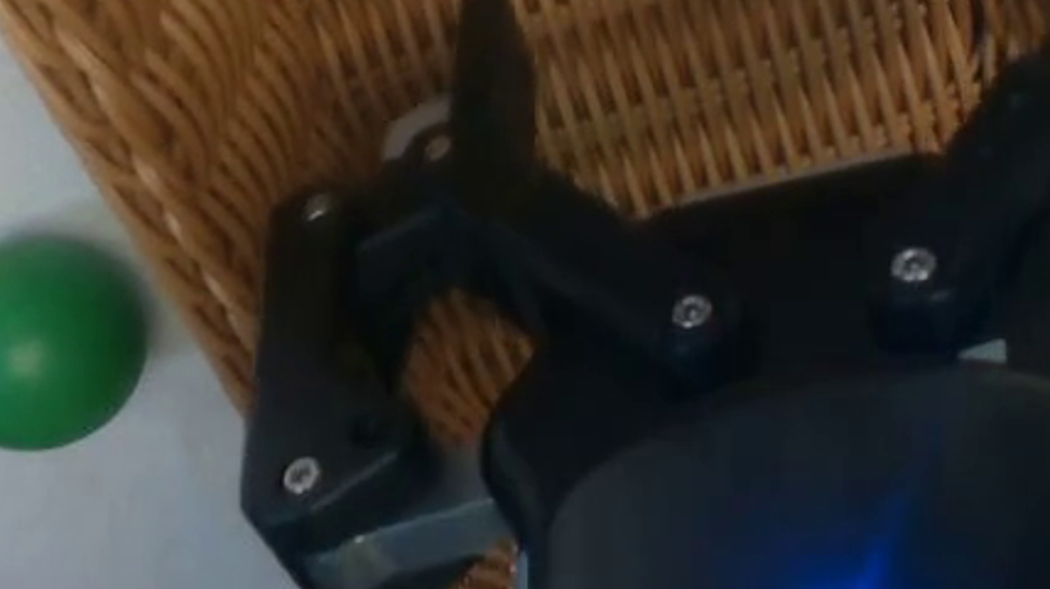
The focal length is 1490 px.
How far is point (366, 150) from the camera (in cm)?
30.0
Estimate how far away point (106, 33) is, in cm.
23.0
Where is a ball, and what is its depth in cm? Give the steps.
Position in the image: (35, 325)
Edges: (31, 236), (31, 450)
Span in the image = 450 − 236 = 214 px
Physical span ≈ 4.3 cm
Distance from the camera = focal length × physical span ÷ span in the image = 1490 × 4.3 ÷ 214 = 29.9 cm
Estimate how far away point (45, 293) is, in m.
0.298
